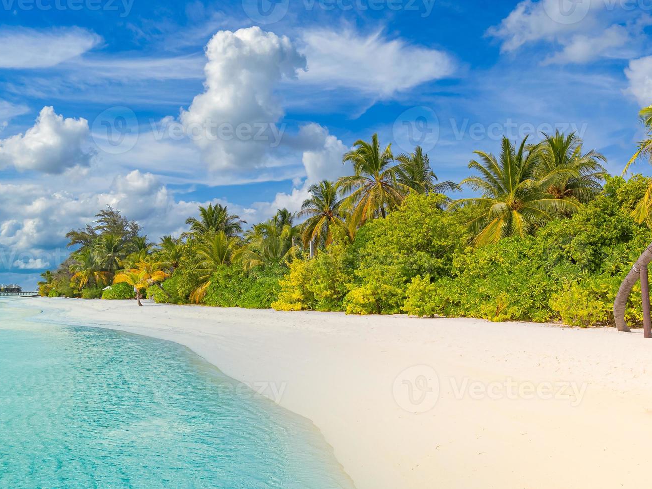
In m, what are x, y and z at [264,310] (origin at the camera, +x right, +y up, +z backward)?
(-3.01, -3.16, -24.39)

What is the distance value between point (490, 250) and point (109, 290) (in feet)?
123

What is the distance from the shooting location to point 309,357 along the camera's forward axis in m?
11.4

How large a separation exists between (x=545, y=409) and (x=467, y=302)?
9.82 metres

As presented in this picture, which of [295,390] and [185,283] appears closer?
[295,390]

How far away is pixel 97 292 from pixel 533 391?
47940 millimetres

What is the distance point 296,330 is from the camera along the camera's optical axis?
1626 cm

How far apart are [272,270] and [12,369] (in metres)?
15.9

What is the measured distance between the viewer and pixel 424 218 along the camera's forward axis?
1951cm

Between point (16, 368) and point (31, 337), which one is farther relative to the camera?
point (31, 337)

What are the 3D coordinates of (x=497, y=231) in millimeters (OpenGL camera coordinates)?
(7345, 551, -23243)

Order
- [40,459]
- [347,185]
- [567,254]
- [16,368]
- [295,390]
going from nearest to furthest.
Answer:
1. [40,459]
2. [295,390]
3. [16,368]
4. [567,254]
5. [347,185]

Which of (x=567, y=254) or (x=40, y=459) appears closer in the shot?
(x=40, y=459)

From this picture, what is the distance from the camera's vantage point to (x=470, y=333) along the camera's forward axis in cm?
1248

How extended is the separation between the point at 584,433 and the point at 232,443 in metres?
3.93

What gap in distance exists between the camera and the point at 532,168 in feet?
86.5

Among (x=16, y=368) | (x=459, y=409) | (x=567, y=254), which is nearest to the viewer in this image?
(x=459, y=409)

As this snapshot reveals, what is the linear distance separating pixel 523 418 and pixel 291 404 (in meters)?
3.35

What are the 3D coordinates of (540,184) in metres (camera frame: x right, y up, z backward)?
(9.70, 2.76, -24.72)

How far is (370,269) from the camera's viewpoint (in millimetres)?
19336

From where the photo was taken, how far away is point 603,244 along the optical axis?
14401 mm

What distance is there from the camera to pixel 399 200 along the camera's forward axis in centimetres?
2906

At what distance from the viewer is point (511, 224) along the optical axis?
79.8 ft
